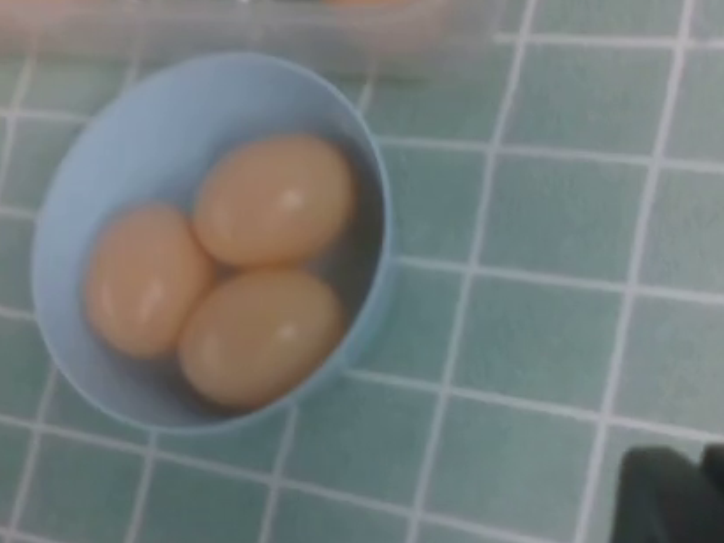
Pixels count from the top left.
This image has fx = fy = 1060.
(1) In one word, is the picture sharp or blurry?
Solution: Blurry
(2) How far does the camera sit from the point at pixel (173, 20) in cm? Number only.
Solution: 33.0
(3) How far into the scene is the spot at pixel (182, 81), counting from the camera in cm? Number only.
Solution: 33.7
(4) Camera-to-blue bowl at pixel (85, 224) range in cm? Number only.
Solution: 35.1
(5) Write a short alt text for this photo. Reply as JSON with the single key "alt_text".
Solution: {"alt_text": "Brown eggs in a light blue bowl on a green tiled surface, seen from above"}
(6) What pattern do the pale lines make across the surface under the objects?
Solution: A grid of squares
